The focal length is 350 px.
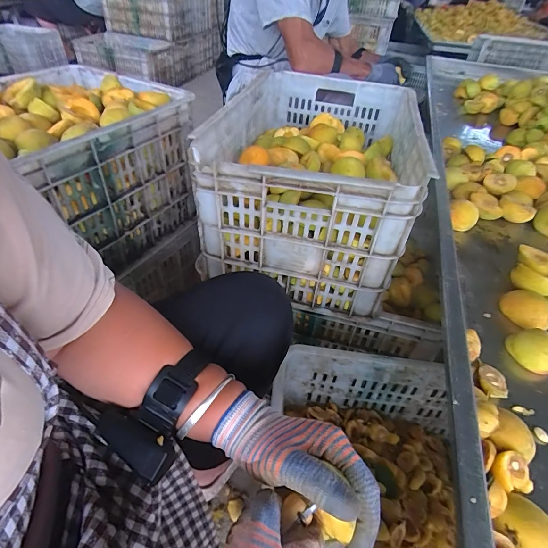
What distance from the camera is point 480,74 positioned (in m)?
1.599

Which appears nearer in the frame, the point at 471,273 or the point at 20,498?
the point at 20,498

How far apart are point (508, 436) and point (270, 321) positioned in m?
0.273

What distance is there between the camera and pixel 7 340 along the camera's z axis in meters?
0.191

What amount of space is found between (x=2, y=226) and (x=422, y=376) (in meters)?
0.604

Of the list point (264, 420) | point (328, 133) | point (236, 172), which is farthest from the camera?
point (328, 133)

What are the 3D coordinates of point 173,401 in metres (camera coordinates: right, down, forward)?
(-0.087, 0.110, 0.299)

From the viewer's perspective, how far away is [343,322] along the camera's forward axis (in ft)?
2.324

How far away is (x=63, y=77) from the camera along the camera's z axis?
2.575ft

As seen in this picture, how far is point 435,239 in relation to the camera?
2.995 ft

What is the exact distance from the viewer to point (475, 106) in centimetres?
128.1

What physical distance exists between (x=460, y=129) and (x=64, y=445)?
57.20 inches

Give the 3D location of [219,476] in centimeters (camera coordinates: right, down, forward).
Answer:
(-10.3, 38.2, 65.6)

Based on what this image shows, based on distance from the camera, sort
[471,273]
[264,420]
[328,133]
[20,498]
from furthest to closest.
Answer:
[328,133] > [471,273] > [264,420] > [20,498]

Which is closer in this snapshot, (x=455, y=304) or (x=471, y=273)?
(x=455, y=304)

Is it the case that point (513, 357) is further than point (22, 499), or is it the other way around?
point (513, 357)

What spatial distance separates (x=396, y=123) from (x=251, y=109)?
41.0 cm

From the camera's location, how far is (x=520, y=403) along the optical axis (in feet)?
1.298

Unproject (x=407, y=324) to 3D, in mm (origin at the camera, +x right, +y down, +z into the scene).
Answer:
(255, 96, 667)

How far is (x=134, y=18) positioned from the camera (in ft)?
7.314

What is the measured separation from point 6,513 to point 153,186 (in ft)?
1.895

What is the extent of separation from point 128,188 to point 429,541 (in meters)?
0.770

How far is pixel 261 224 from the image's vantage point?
1.820 feet
